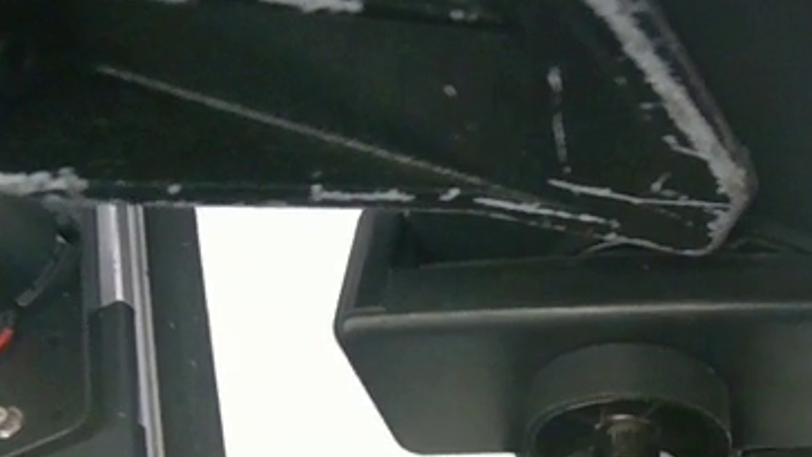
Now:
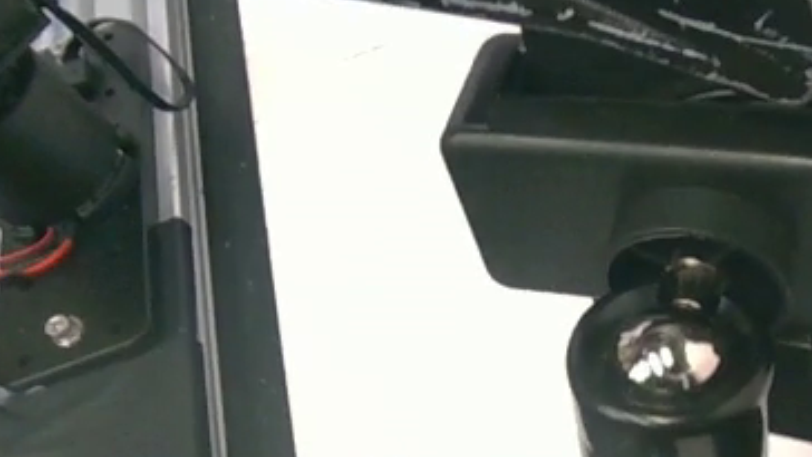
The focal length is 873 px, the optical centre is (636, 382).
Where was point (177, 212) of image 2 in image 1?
[119, 296]
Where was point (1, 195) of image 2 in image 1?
out of view
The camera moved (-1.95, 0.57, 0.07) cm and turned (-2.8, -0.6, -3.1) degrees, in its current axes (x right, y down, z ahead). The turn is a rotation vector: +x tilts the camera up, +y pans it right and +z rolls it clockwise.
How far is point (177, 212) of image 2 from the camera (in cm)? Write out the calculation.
Same point in image 1: (119, 296)
Lens distortion: small
Without the rotation = (119, 296) rotated by (2.8, 0.6, 3.1) degrees = (134, 226)
Shift in x = 134 − 177 = -43 px
Pixels from centre = 134 − 636 = -502 px
Depth = (focal length × move right − pixels from centre × move ahead) / shift = (873 × (-1.95) − (-502) × 0.07) / (-43) = (-1702.35 − (-35.14)) / (-43) = -1667.21 / (-43) = 38.8 cm
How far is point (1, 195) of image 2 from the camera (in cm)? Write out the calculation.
Same point in image 1: out of view, so can't triangulate
Depth ≈ 35.8 cm
